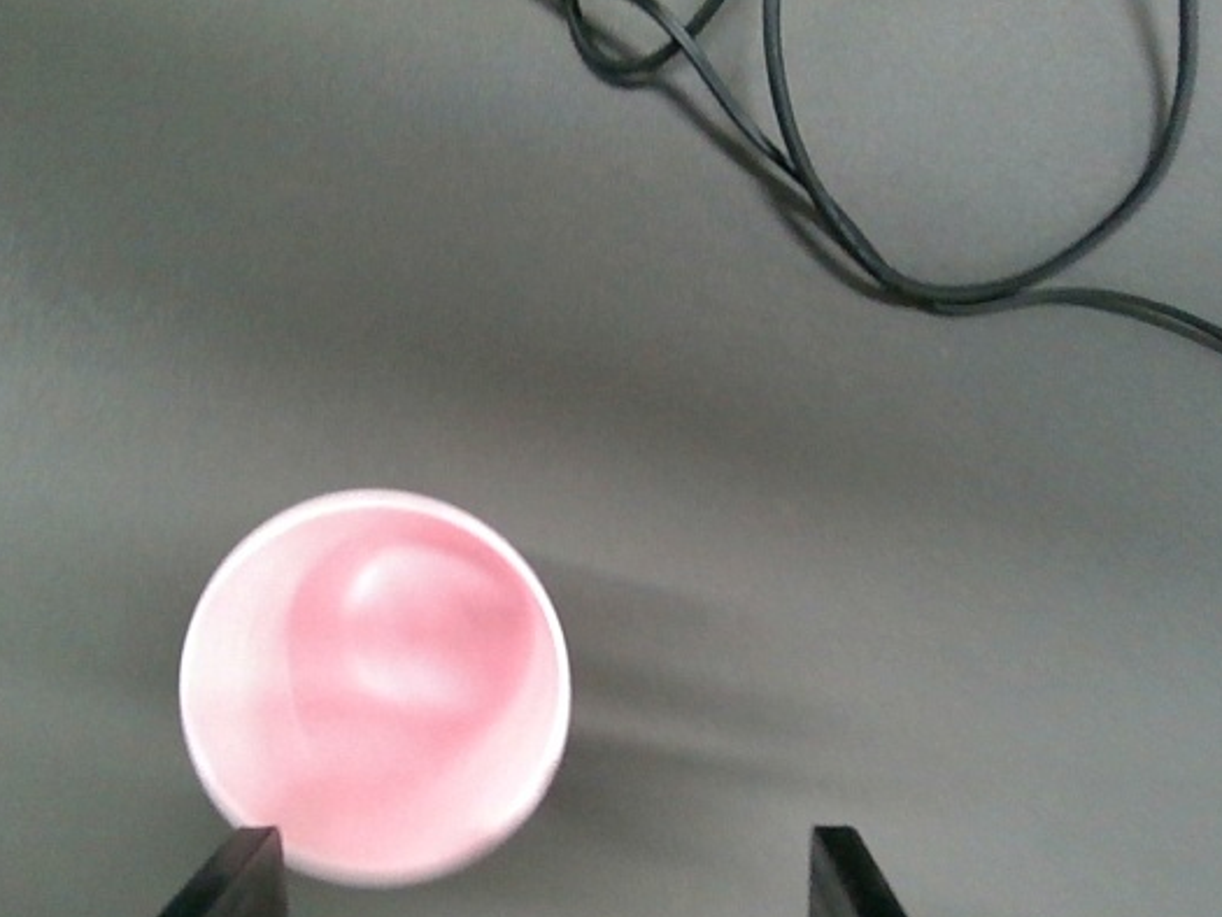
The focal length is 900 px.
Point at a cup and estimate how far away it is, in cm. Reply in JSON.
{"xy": [378, 678], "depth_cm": 24.4}
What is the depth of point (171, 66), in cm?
25.5
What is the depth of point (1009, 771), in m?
0.269
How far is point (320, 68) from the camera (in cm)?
25.7
